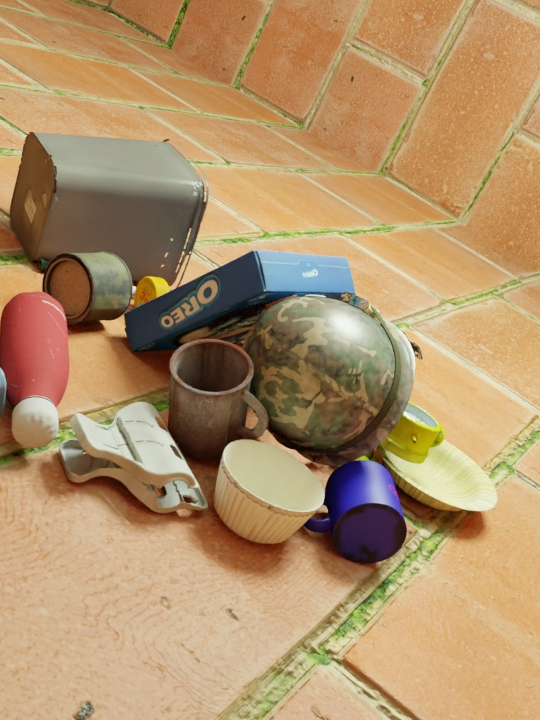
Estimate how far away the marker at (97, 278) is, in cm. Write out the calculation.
Opposite edges: (44, 273), (132, 278)
Real size parallel to the image plane ≈ 12.4 cm
Size in pixels = √((132 − 44)² + (278 − 273)²) = 88 px
Focal length ≈ 920 px
Distance = focal length × real size ÷ size in pixels = 920 × 12.4 ÷ 88 = 129.6 cm
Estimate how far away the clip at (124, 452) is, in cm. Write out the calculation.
Opposite edges: (59, 448), (207, 502)
Real size parallel to the image plane ≈ 15.8 cm
Size in pixels = √((207 − 59)² + (502 − 448)²) = 158 px
Distance = focal length × real size ÷ size in pixels = 920 × 15.8 ÷ 158 = 92.0 cm
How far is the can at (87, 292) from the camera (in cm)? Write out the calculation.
Opposite edges: (42, 288), (132, 288)
Real size parallel to the image plane ≈ 11.5 cm
Size in pixels = 132 − 42 = 90 px
Distance = focal length × real size ÷ size in pixels = 920 × 11.5 ÷ 90 = 117.6 cm
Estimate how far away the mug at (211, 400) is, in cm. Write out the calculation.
Opposite edges: (214, 339), (214, 460)
Real size parallel to the image plane ≈ 13.2 cm
Size in pixels = 460 − 339 = 121 px
Distance = focal length × real size ÷ size in pixels = 920 × 13.2 ÷ 121 = 100.4 cm
